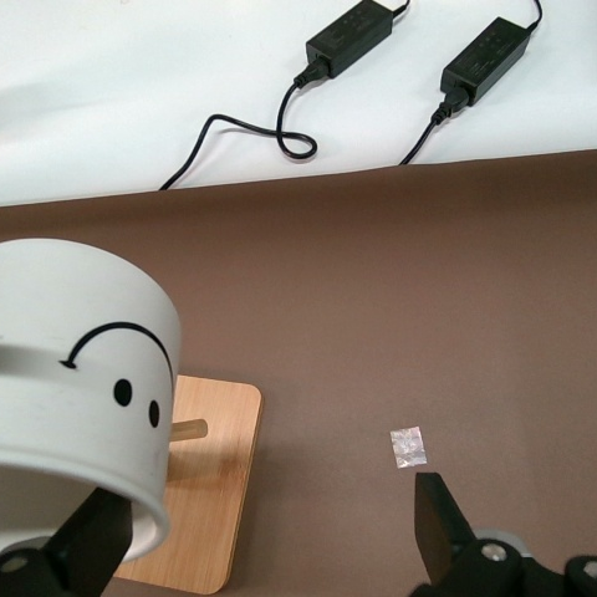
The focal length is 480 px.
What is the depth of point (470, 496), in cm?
37.0
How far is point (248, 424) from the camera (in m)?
0.399
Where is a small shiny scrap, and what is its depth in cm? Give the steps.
Location: (409, 445)
Opposite edges: (404, 428), (412, 467)
Size in the image = √((412 - 404)² + (467 - 428)²) = 40 px
True size ≈ 3.1 cm
Depth = focal length · true size / size in the image = 480 · 3.1 / 40 = 37.2 cm
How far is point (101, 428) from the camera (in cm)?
13.4
